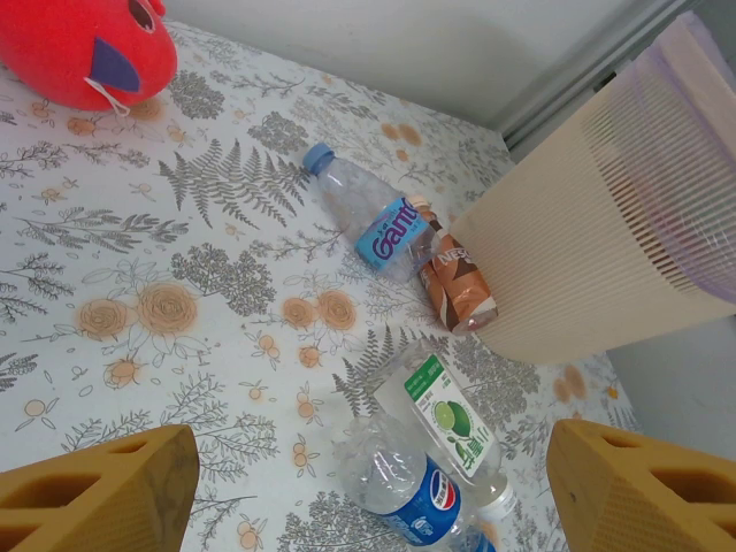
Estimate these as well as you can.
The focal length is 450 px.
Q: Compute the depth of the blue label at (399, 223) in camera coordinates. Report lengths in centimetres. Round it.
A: Along the camera's viewing axis, the blue label at (399, 223) is 42 centimetres out.
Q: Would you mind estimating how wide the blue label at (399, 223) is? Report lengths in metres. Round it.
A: The blue label at (399, 223) is approximately 0.04 metres in width.
